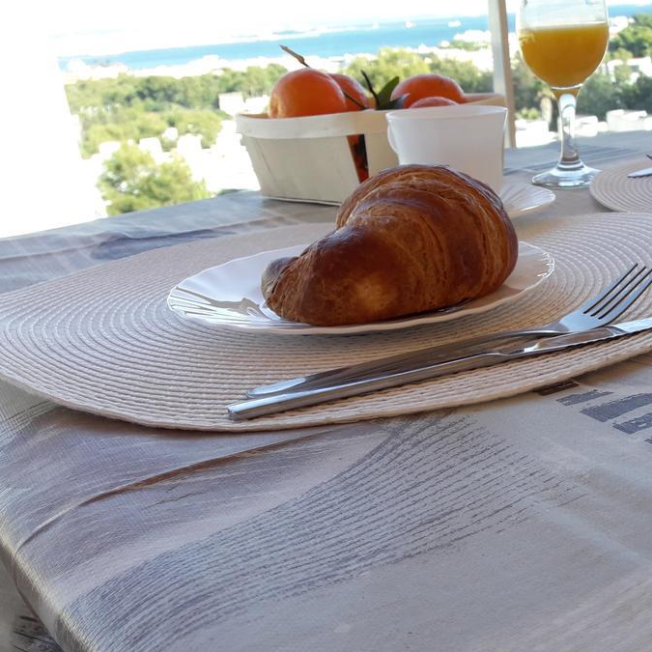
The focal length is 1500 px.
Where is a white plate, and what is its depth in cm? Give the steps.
Position in the image: (251, 311)
Edge pixels: (168, 300), (551, 269)
Span in the image = √((551 − 168)² + (300 − 269)²) = 384 px
Real span ≈ 18.6 cm
Depth = focal length × real span / span in the image = 1500 × 18.6 / 384 = 72.7 cm
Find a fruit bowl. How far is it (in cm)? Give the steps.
Position in the image: (320, 151)
Edge pixels: (252, 165), (505, 102)
Span in the image = √((505 − 252)² + (165 − 102)²) = 261 px
Real span ≈ 17.5 cm
Depth = focal length × real span / span in the image = 1500 × 17.5 / 261 = 100.6 cm
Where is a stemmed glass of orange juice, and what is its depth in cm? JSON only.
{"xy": [564, 48], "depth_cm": 109.4}
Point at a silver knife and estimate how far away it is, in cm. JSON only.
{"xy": [443, 367], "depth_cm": 63.6}
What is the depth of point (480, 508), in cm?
53.3
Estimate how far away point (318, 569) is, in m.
0.505
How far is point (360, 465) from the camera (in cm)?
56.7
